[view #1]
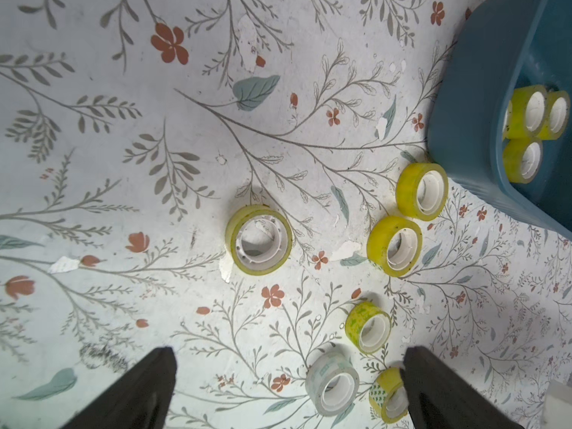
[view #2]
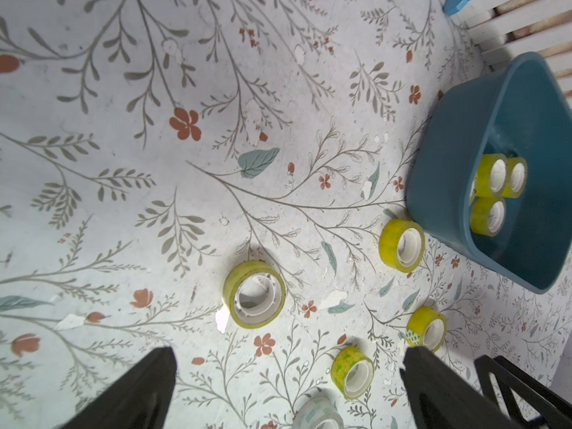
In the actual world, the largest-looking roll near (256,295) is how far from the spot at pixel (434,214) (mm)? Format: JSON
{"result_mm": 170}
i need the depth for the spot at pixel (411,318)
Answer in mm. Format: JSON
{"result_mm": 293}
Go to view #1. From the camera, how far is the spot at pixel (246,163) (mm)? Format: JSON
{"result_mm": 170}
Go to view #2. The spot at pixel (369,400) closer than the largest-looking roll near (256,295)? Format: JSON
{"result": false}
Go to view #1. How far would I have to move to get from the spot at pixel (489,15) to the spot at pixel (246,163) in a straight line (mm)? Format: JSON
{"result_mm": 213}
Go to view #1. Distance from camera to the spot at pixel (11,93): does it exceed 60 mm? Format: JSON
{"result": true}
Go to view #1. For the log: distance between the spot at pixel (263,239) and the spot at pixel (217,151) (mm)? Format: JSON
{"result_mm": 65}
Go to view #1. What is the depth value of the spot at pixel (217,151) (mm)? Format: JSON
{"result_mm": 162}
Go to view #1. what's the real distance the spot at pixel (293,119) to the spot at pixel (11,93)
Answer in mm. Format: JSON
{"result_mm": 142}
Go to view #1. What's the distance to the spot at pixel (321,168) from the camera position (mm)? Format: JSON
{"result_mm": 193}
